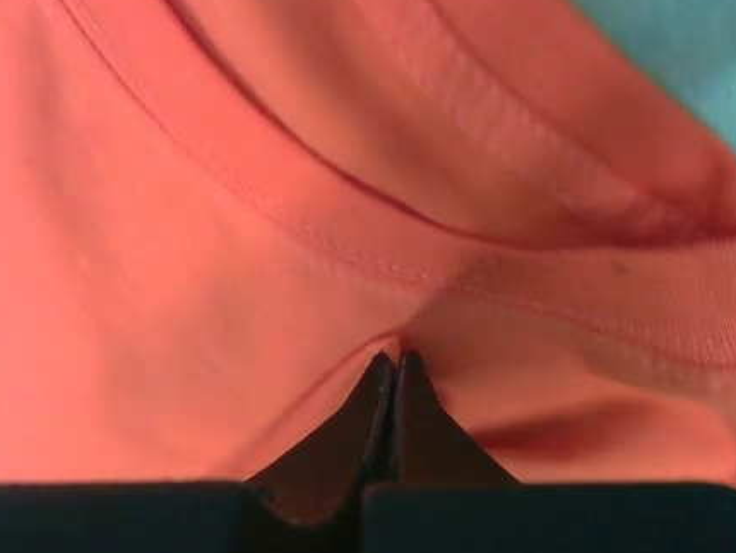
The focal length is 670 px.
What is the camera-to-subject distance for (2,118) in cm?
14.6

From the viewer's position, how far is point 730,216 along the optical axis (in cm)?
11.7

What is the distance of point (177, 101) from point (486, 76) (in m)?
0.061

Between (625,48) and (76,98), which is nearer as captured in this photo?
(625,48)

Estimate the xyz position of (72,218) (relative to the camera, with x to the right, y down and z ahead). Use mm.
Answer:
(-66, -13, 156)

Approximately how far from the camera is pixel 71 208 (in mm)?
154

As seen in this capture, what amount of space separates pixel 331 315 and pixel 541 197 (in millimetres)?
53

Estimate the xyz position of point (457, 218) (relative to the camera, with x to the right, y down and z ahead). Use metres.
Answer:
(0.018, -0.011, 0.131)

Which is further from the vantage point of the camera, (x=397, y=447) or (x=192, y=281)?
(x=192, y=281)

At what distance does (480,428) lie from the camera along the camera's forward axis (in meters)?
0.151

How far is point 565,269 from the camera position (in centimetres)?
12.8

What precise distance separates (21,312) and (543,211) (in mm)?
130

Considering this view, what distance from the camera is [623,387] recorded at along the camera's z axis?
0.135 m

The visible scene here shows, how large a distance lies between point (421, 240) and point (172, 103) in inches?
2.20

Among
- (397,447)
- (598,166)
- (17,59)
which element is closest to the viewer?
(397,447)

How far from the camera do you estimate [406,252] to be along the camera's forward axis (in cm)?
13.6

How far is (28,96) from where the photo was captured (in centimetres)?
14.3

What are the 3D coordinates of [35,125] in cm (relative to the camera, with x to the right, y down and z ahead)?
(-6.9, -3.1, 14.6)

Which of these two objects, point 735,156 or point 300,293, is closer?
point 735,156

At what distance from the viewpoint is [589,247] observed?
0.126 m

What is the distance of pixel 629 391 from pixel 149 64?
4.54 inches

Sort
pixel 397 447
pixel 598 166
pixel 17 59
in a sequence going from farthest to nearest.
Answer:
pixel 17 59 > pixel 598 166 > pixel 397 447

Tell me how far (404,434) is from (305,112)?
0.064 meters
